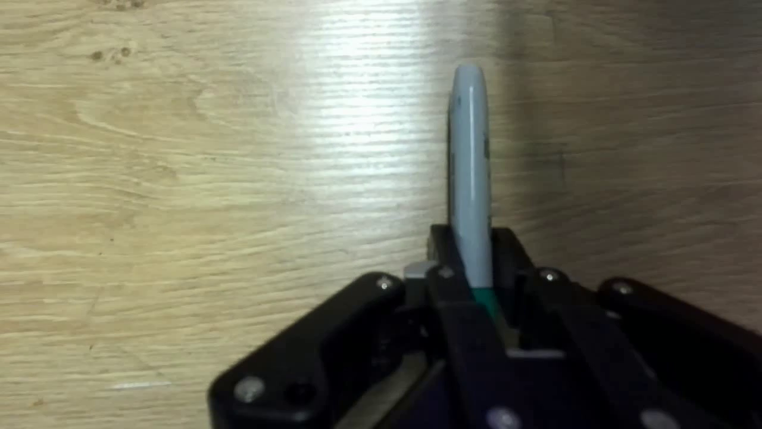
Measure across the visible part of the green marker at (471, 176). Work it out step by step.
True span ≈ 1.5 cm
Edges: (448, 177), (489, 176)
Span in the image = √((489 - 448)² + (177 - 176)²) = 41 px
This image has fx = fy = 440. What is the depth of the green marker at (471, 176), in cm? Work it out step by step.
Distance = focal length · true span / span in the image = 440 · 1.5 / 41 = 16.1 cm
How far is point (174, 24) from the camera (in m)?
0.185
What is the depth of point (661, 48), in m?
0.191
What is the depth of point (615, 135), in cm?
18.4
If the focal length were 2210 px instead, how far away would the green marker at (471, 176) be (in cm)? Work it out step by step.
Distance = focal length · true span / span in the image = 2210 · 1.5 / 41 = 80.9 cm
